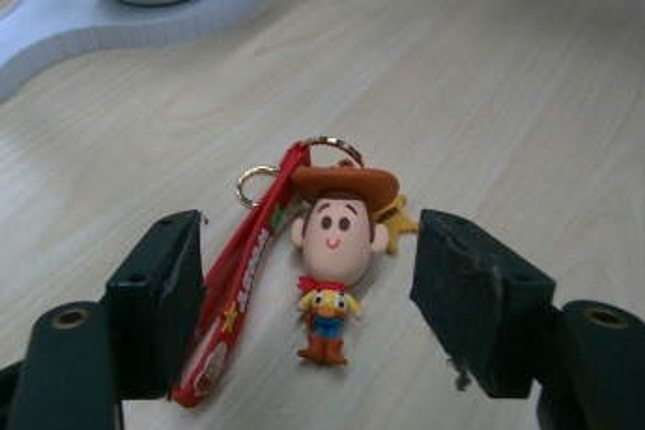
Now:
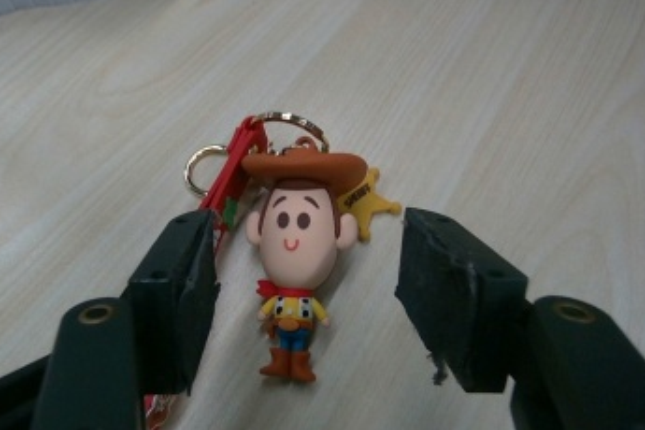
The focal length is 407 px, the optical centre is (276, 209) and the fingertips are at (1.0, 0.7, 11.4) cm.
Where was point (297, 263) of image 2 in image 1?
[337, 259]
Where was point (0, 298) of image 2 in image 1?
[68, 276]
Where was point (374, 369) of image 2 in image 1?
[399, 363]
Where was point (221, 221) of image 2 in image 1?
[269, 224]
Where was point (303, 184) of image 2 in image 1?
[344, 194]
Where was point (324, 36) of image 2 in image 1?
[360, 88]
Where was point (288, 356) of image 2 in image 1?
[324, 341]
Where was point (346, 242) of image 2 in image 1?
[379, 247]
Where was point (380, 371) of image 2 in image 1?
[405, 365]
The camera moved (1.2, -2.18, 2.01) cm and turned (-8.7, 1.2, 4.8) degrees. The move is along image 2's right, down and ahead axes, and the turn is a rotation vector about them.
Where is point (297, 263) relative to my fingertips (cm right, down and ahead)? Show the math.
In image 1: (337, 259)
Lens distortion: small
Without the rotation = (337, 259) rotated by (8.7, -1.2, -4.8) degrees = (329, 192)
Disparity in y = 192 - 263 = -71 px
Pixels from centre = 192 - 209 = -17 px
Depth = (focal length * move down - pixels from centre * move ahead) / disparity = (407 * (-2.18) - (-17) * 2.01) / (-71) = (-887.26 - (-34.17)) / (-71) = -853.09 / (-71) = 12.0 cm
Right of the camera = (x - centre x) * depth / focal length = (297 - 276) * 12.0 / 407 = 0.6 cm
Down from the camera = (y - centre y) * depth / focal length = (263 - 209) * 12.0 / 407 = 1.6 cm
Offset = (right, down, depth) - fingertips = (0.6, 1.6, 12.0) - (1.0, 0.7, 11.4) = (-0.4, 0.9, 0.6) cm
Would the fingertips close on that exact spot? yes
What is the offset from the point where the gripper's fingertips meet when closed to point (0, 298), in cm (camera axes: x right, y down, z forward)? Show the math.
In image 1: (68, 276)
Lens distortion: small
Without the rotation = (68, 276) rotated by (8.7, -1.2, -4.8) degrees = (64, 231)
Disparity in y = 231 - 298 = -67 px
Pixels from centre = 231 - 209 = 22 px
Depth = (focal length * move down - pixels from centre * move ahead) / disparity = (407 * (-2.18) - 22 * 2.01) / (-67) = (-887.26 - 44.22) / (-67) = -931.48 / (-67) = 13.9 cm
Right of the camera = (x - centre x) * depth / focal length = (0 - 276) * 13.9 / 407 = -9.4 cm
Down from the camera = (y - centre y) * depth / focal length = (298 - 209) * 13.9 / 407 = 3.0 cm
Offset = (right, down, depth) - fingertips = (-9.4, 3.0, 13.9) - (1.0, 0.7, 11.4) = (-10.4, 2.3, 2.5) cm
Would the fingertips close on that exact spot? no
